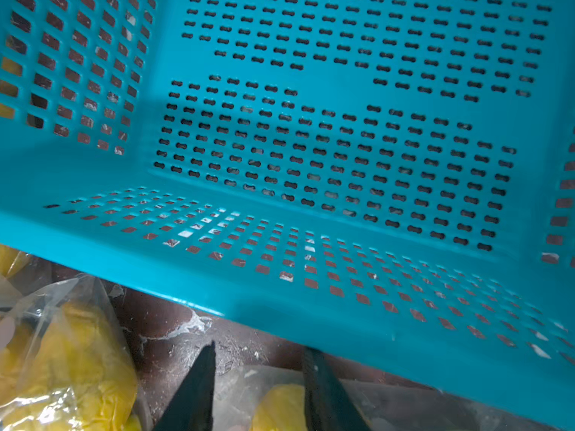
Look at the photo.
The point at (x=276, y=157) vs the point at (x=442, y=352), which is nearer the lens? Reply in plain English.
Answer:
Measured from the camera, the closer of the point at (x=276, y=157) and the point at (x=442, y=352) is the point at (x=442, y=352).
how far apart the point at (x=142, y=378) and the point at (x=442, y=352)
Reply in plain English.
Answer:
The distance of the point at (x=142, y=378) from the point at (x=442, y=352) is about 0.221m.
I'd like to know the distance between the point at (x=391, y=182) and the point at (x=1, y=141). Reply in plain English.
Answer:
Between the point at (x=391, y=182) and the point at (x=1, y=141), the distance is 0.231m.
Checking: how far is the point at (x=49, y=218) from my camera right now? Reply in plain English.
Answer:
The point at (x=49, y=218) is at a depth of 0.097m.
Need depth of the point at (x=391, y=182) from the camera. Reply in plain English.
Answer:
The distance between the camera and the point at (x=391, y=182) comes out to 0.192m.
